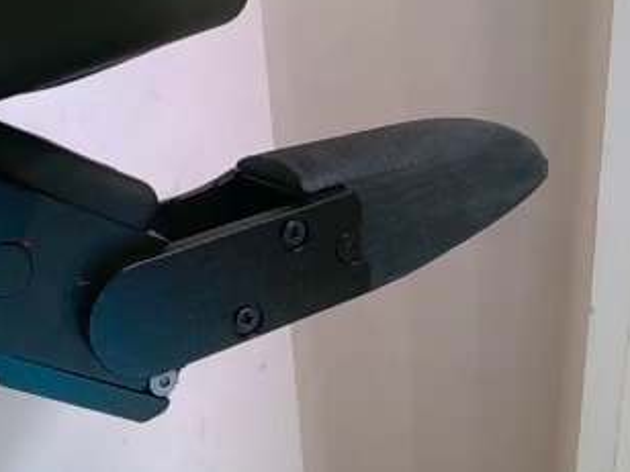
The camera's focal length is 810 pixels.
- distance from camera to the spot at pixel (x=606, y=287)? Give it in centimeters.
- ~50.8 centimeters
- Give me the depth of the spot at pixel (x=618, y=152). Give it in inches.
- ~18.8 inches
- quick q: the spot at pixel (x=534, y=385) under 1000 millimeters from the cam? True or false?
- true
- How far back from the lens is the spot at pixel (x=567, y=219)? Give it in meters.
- ~0.529 meters
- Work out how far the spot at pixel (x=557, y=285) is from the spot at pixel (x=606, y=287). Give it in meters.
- ~0.042 meters
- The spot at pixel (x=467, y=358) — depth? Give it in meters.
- ~0.578 meters
